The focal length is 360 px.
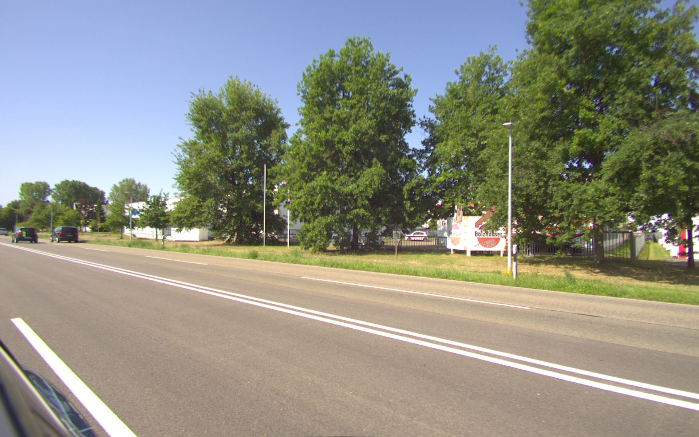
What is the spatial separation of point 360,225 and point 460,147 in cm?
748

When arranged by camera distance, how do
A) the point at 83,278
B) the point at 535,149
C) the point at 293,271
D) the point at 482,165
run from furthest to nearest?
the point at 482,165
the point at 535,149
the point at 293,271
the point at 83,278

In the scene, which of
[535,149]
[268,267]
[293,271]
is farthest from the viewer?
[535,149]

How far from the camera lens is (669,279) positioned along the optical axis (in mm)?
14314

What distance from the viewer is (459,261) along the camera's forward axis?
63.7ft

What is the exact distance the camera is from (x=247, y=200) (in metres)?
32.4

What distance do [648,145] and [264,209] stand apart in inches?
1010

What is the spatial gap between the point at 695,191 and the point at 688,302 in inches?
278

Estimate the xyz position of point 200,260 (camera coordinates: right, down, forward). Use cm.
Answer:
(-691, 201, 1742)

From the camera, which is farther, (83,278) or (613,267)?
(613,267)

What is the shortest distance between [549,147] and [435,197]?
11.7 m

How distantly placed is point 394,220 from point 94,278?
18.3 metres

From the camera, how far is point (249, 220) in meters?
34.6

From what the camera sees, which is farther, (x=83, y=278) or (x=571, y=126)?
(x=571, y=126)

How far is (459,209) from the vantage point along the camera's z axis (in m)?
22.7

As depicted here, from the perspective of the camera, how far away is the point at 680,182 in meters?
11.5

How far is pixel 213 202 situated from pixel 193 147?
20.6ft

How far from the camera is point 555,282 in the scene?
32.8 feet

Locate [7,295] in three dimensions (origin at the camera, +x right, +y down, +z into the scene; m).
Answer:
(-7.23, 1.63, 7.79)

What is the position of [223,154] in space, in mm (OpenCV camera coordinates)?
(-10660, -5404, 32211)

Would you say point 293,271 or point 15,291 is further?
point 293,271

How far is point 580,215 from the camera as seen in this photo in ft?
43.6

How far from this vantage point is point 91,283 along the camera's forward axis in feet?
30.6
